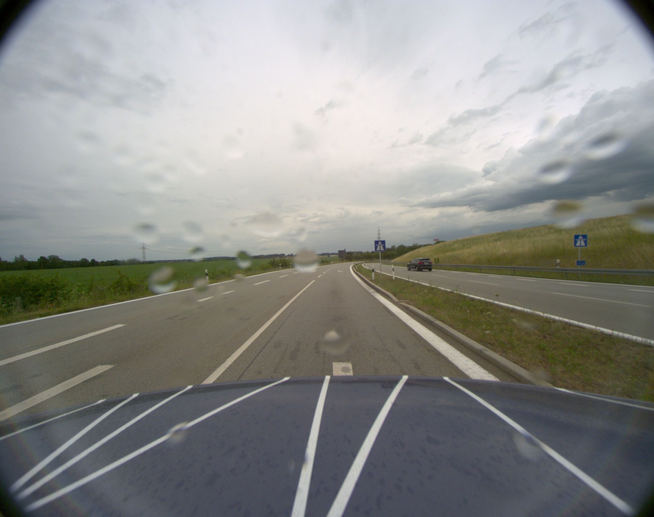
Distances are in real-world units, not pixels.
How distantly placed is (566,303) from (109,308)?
55.1ft

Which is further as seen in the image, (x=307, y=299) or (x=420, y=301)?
(x=307, y=299)

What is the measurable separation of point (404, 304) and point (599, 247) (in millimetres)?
25586

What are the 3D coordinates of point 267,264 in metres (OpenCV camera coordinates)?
(-10.09, 0.62, 37.92)

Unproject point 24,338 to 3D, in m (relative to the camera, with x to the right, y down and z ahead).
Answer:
(-7.22, 1.85, 5.46)

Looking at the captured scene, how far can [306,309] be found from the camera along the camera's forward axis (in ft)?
25.0

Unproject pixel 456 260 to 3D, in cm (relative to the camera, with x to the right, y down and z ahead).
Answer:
(2020, -14, 3623)

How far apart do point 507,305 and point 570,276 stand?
13868 mm

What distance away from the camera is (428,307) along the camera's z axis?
7.34 metres

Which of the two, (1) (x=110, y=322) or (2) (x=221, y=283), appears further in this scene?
(2) (x=221, y=283)

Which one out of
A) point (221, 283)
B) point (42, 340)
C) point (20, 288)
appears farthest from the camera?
point (221, 283)

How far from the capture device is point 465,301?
770cm

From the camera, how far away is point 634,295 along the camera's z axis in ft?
30.1

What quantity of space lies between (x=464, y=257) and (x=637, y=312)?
30.6 meters

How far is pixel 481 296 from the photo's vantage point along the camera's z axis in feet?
30.4

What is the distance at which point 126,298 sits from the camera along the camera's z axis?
1082 centimetres

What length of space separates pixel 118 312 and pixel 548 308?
14227 millimetres

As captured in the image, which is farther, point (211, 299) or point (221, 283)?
point (221, 283)

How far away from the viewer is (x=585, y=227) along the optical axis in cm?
3188

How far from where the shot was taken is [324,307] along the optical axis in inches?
315

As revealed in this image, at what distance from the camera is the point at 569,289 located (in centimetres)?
1130

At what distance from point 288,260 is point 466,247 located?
1356 inches

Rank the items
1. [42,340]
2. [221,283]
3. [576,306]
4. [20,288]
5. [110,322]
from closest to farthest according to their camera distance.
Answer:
[42,340], [110,322], [576,306], [20,288], [221,283]
